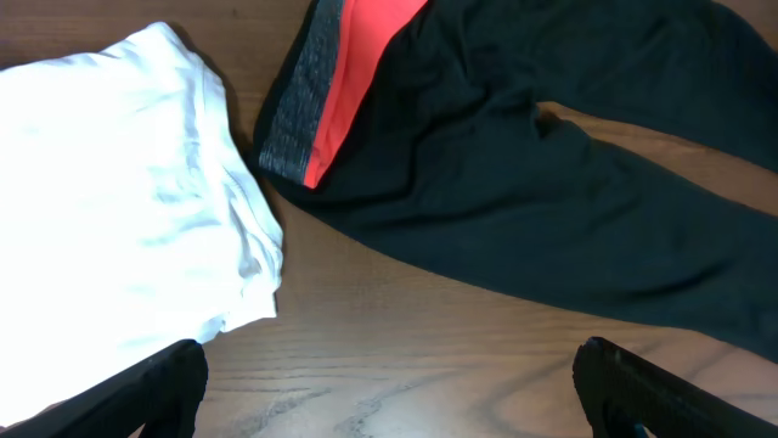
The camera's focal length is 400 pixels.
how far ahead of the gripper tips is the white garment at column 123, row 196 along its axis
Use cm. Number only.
16.1
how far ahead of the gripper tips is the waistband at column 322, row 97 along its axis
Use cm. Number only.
27.5
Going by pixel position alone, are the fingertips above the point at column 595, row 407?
yes
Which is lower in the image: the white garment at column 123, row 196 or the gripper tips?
the gripper tips
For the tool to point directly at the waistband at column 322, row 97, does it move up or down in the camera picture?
up
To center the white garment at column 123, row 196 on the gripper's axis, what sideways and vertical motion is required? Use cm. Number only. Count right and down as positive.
[-17.2, 2.5]
